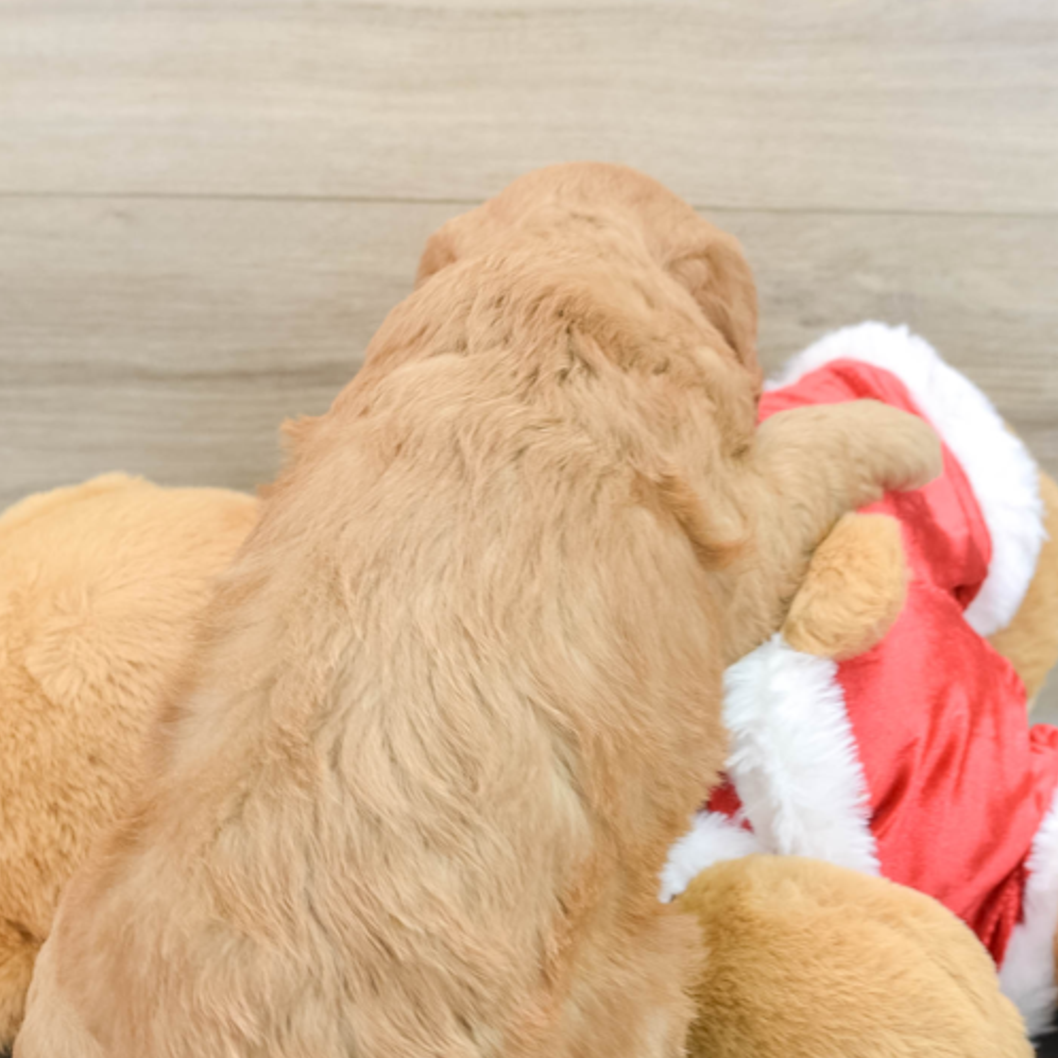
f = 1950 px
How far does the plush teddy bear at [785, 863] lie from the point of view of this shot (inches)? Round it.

23

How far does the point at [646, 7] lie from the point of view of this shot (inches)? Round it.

27

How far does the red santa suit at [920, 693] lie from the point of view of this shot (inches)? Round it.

23

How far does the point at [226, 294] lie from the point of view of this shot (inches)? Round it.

29

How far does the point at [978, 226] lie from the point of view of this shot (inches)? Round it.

28

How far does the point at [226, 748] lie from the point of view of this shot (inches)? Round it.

19

